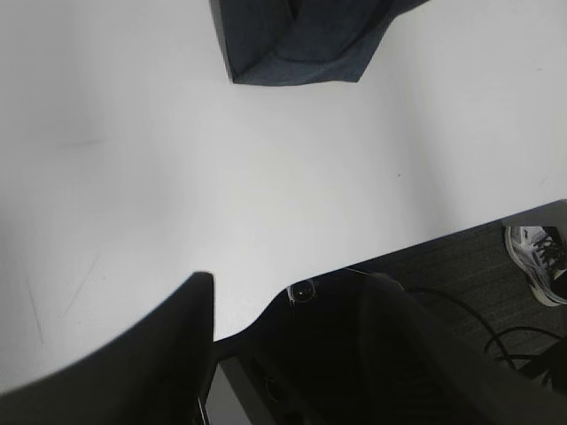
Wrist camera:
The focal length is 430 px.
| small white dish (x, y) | Can't see any small white dish |
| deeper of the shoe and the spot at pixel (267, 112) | shoe |
